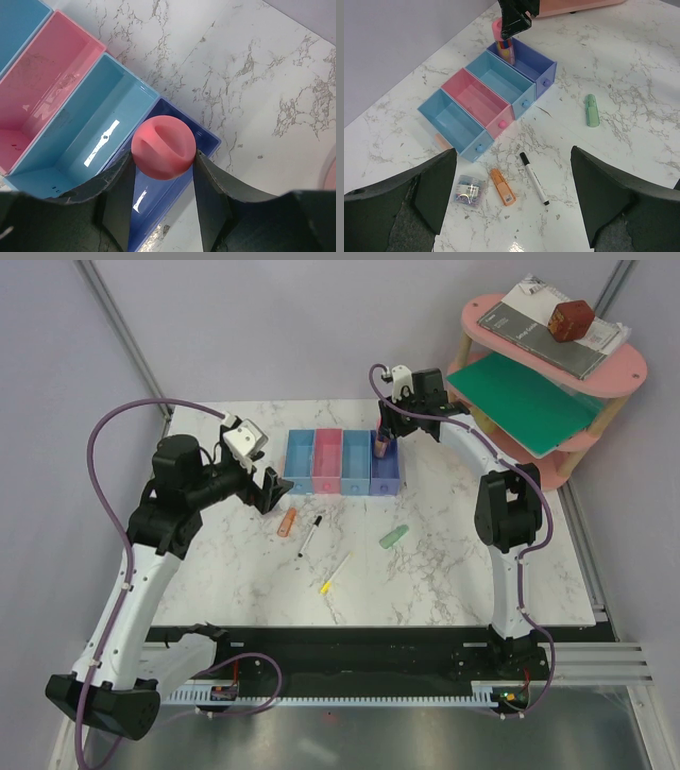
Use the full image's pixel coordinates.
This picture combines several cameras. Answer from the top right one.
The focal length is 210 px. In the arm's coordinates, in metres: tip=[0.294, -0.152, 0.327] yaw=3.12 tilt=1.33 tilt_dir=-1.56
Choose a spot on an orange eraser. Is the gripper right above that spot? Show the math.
Orange eraser: at (504, 186)
Going straight down, the gripper lands at: (536, 199)
Gap right in the picture: about -0.067 m
Gap up in the picture: about 0.027 m
Picture right, in the arm's axes = (cos(yaw), sin(yaw)) = (cos(3.12), sin(3.12)) = (-1.000, 0.022)
Picture up, in the arm's axes = (-sin(yaw), cos(yaw)) = (-0.022, -1.000)
Move = gap right * picture right + gap up * picture up = -0.067 * (-1.000, 0.022) + 0.027 * (-0.022, -1.000) = (0.066, -0.028) m
New position = tip + move = (0.294, -0.152) + (0.066, -0.028) = (0.360, -0.180) m
Distance to move = sqrt(0.066^2 + (-0.028)^2) = 0.072 m
Lined up (within 0.02 m)? 0.072 >= 0.02, so no
